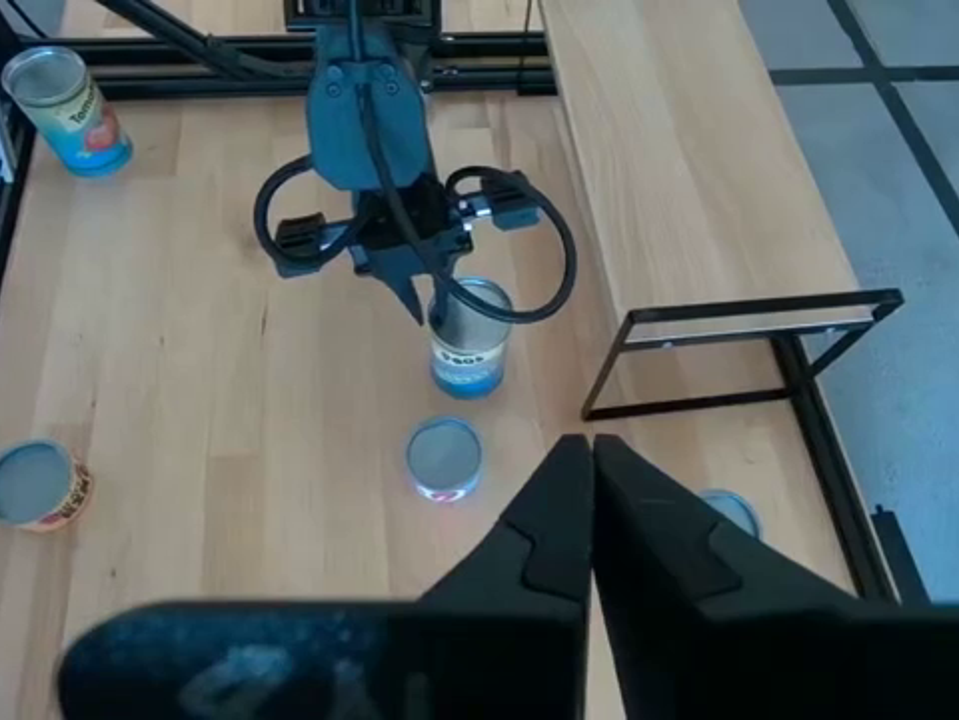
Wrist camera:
the blue-labelled can @ (46, 81) measured width (millimeters)	67
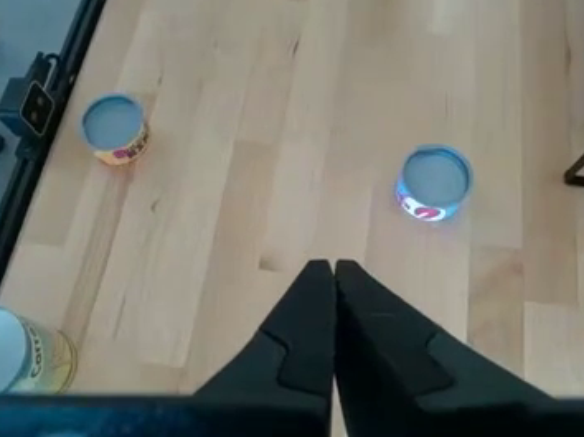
the silver-topped can @ (434, 178) measured width (millimeters)	61
